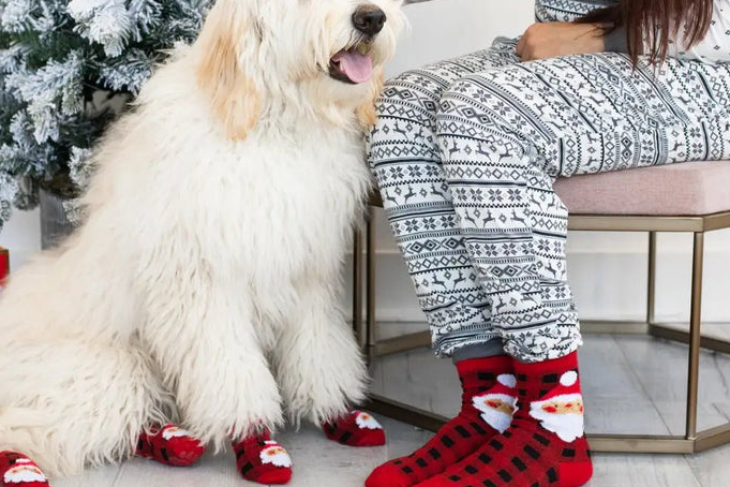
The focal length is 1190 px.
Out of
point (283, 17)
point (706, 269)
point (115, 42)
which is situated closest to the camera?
point (283, 17)

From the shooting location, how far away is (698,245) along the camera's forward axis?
1.91 metres

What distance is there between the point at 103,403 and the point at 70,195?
26.9 inches

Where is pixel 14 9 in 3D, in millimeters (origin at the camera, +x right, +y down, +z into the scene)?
(-671, -448, 2235)

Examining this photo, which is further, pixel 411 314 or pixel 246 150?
pixel 411 314

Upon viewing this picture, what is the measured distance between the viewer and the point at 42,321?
6.60 feet

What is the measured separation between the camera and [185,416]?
1937mm

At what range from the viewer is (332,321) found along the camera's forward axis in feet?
6.63

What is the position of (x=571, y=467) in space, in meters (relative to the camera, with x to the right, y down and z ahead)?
(0.32, 0.34, 1.85)

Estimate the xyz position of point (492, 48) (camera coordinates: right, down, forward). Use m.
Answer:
(0.24, -0.37, 2.24)

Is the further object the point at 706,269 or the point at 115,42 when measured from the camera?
the point at 706,269

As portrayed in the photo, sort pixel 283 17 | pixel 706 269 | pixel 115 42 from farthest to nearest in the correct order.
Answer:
pixel 706 269 > pixel 115 42 > pixel 283 17

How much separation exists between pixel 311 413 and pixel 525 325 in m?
0.44

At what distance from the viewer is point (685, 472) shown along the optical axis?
6.40 ft

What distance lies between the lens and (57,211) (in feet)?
8.10

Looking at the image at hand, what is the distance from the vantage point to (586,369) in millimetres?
2481

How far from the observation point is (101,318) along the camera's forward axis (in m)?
1.97

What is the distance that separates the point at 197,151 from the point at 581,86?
609mm

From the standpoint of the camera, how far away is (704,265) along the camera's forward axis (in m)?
2.82

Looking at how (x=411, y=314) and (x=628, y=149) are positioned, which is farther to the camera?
(x=411, y=314)

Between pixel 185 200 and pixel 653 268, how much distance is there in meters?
1.27

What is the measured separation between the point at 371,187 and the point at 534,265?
0.33m

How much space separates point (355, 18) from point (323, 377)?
2.06 ft
